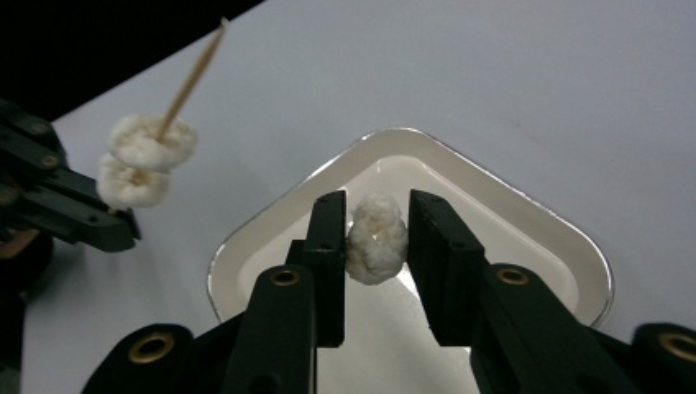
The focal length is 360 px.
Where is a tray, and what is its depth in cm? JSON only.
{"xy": [389, 360], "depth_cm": 15.5}
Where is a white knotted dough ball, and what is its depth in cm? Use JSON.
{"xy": [378, 235], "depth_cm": 8.7}
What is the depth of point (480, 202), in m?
0.189
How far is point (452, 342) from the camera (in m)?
0.079
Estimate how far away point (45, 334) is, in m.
0.224
